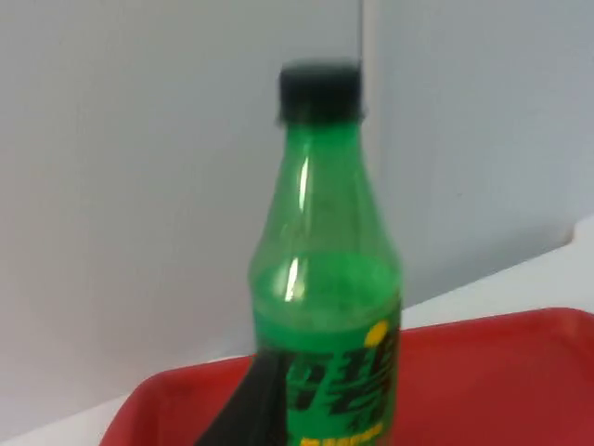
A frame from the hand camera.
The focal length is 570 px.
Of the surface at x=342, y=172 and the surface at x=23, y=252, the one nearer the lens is the surface at x=342, y=172.
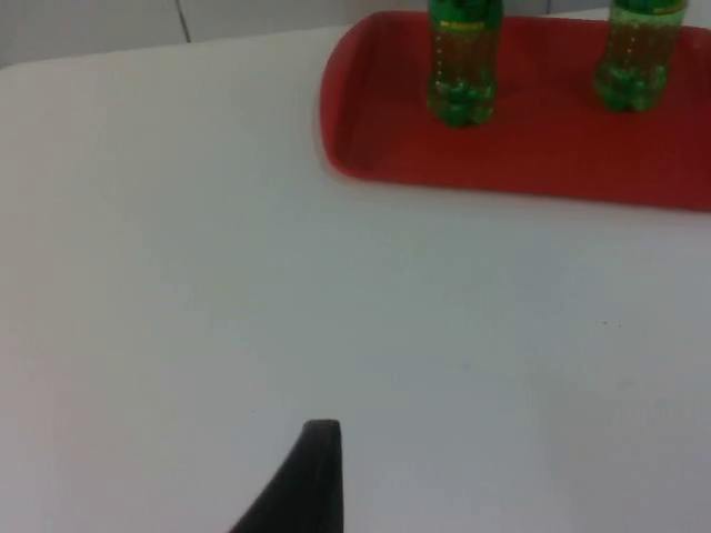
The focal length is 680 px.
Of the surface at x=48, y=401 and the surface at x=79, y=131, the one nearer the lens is the surface at x=48, y=401.
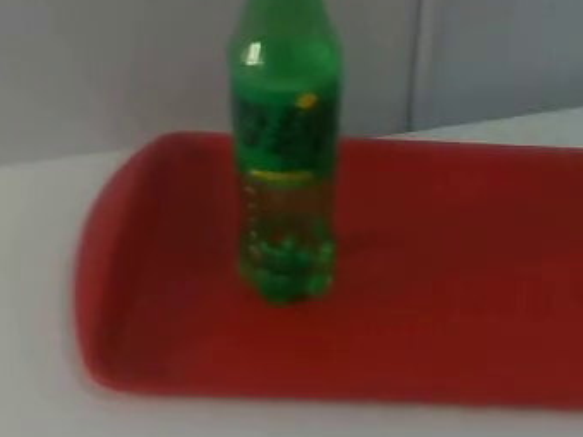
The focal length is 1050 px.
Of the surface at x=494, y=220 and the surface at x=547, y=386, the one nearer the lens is the surface at x=547, y=386.
